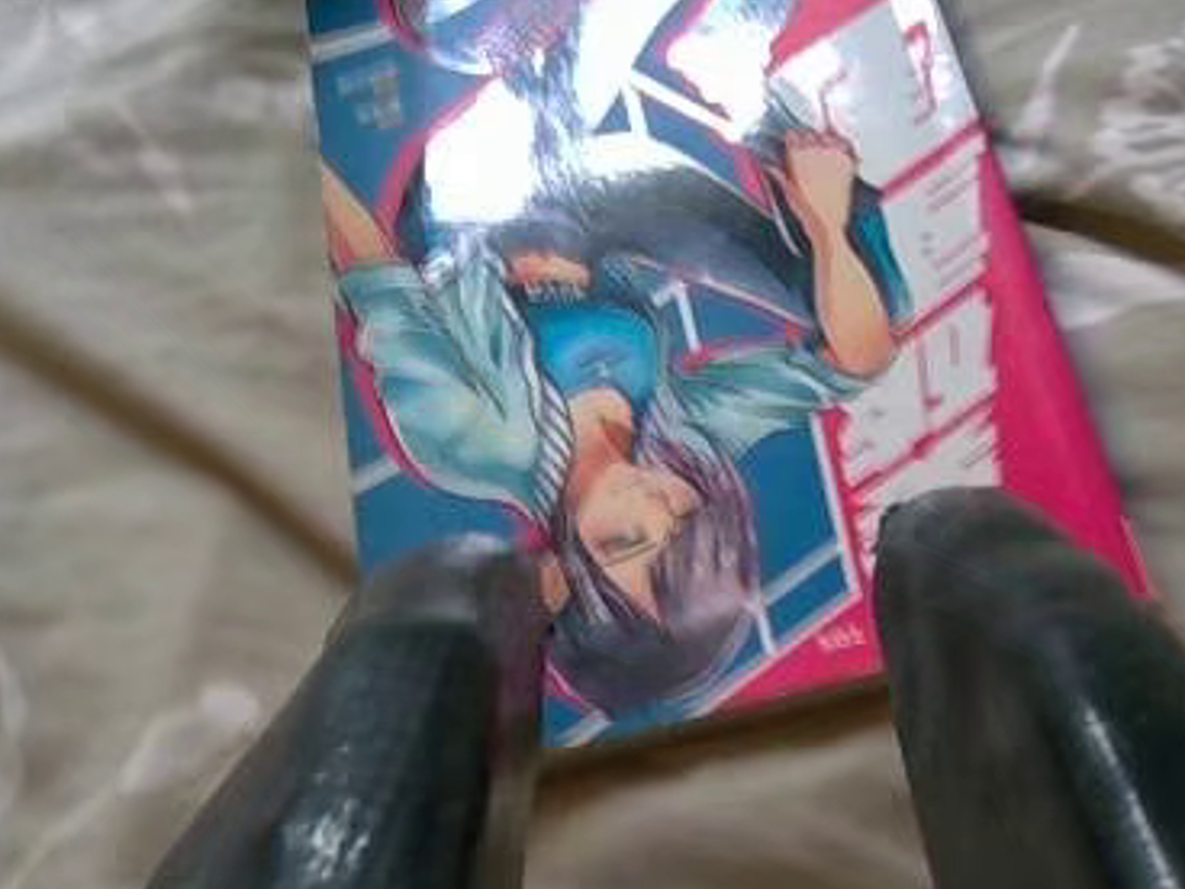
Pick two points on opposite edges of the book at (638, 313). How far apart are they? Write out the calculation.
Real size ≈ 15.1 cm
Endpoints: (341, 395), (1009, 213)
Size in pixels = √((1009 - 341)² + (395 - 213)²) = 692 px
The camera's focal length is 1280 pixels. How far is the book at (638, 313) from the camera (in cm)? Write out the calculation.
Distance from the camera = focal length · real size / size in pixels = 1280 · 15.1 / 692 = 27.9 cm
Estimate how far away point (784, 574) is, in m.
0.253
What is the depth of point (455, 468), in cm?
27.9
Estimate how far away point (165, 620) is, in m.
0.296
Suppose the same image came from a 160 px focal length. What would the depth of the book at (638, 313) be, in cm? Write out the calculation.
Distance from the camera = focal length · real size / size in pixels = 160 · 15.1 / 692 = 3.5 cm
